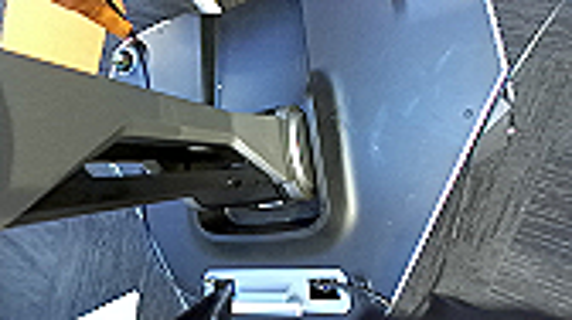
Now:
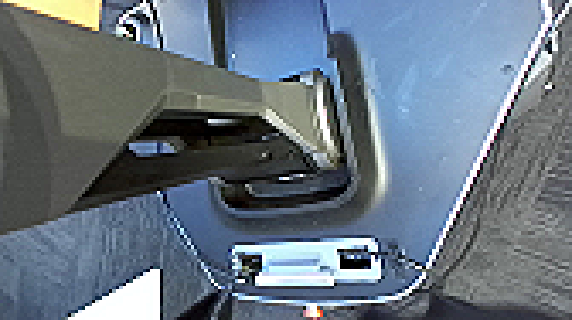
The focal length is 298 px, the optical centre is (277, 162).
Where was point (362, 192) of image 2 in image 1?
[332, 223]
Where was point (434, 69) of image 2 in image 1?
[402, 110]
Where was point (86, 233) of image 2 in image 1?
[69, 251]
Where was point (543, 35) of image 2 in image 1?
[499, 85]
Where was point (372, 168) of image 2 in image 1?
[342, 200]
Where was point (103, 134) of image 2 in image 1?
[56, 156]
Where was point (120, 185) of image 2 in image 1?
[70, 202]
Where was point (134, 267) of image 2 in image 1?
[114, 289]
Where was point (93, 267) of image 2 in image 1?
[73, 286]
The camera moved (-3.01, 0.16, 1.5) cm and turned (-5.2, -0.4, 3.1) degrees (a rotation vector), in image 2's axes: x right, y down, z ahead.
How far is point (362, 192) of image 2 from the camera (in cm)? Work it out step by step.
Match in image 1: (332, 223)
Lens distortion: small
Without the rotation = (332, 223) rotated by (5.2, 0.4, -3.1) degrees = (336, 192)
Parallax in x = 336 - 362 = -26 px
Pixels from centre = 336 - 277 = 59 px
Depth = (focal length * move right - pixels from centre * move ahead) / parallax = (298 * (-3.01) - 59 * 1.5) / (-26) = (-896.98 - 88.5) / (-26) = -985.48 / (-26) = 37.9 cm
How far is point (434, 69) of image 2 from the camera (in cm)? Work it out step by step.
Match in image 1: (402, 110)
Lens distortion: small
Without the rotation = (402, 110) rotated by (5.2, 0.4, -3.1) degrees = (403, 74)
Parallax in x = 403 - 434 = -31 px
Pixels from centre = 403 - 277 = 126 px
Depth = (focal length * move right - pixels from centre * move ahead) / parallax = (298 * (-3.01) - 126 * 1.5) / (-31) = (-896.98 - 189) / (-31) = -1085.98 / (-31) = 35.0 cm
